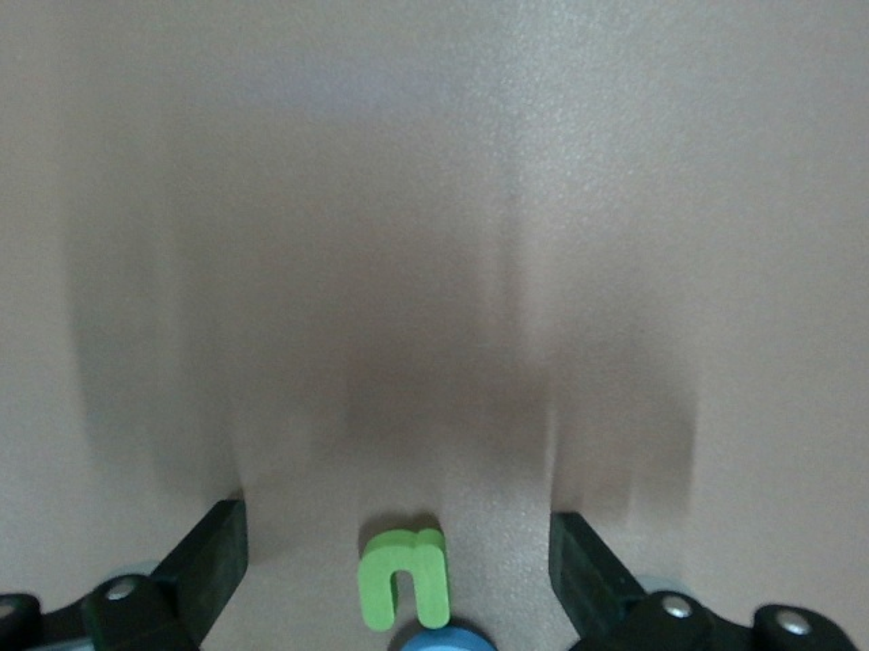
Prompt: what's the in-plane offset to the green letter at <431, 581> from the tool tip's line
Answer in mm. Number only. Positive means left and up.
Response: [-8, 0]

